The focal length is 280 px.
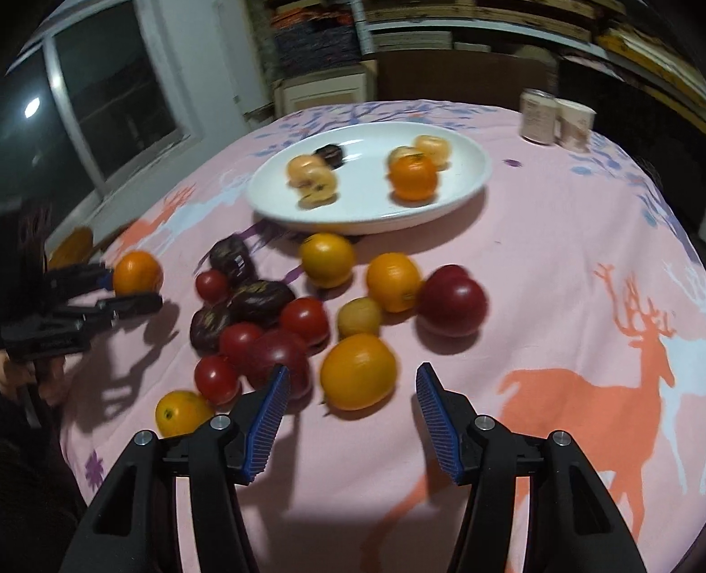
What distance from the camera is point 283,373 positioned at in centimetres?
10.8

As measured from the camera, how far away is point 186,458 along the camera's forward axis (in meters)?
0.059

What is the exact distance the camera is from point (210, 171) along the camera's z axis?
43.8 cm

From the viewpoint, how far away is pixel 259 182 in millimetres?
287

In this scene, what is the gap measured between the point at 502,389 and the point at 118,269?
266mm

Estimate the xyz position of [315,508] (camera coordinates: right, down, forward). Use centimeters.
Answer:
(-1.8, 10.7, 10.2)

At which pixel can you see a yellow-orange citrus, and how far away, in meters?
(358, 371), 0.122 meters

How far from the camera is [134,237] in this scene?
1.134ft

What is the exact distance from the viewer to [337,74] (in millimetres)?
1154

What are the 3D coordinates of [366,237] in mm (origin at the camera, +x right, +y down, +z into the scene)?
(11, -41, 231)

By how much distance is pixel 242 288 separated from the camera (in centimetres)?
18.2

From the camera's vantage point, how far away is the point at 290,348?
5.26 inches

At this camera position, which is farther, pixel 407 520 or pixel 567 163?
pixel 567 163

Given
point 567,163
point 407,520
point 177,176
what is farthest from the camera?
point 177,176

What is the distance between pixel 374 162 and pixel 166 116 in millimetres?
1449

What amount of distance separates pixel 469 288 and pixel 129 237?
1.604 ft

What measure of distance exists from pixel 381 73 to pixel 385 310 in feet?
4.681

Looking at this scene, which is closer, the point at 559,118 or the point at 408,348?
the point at 408,348
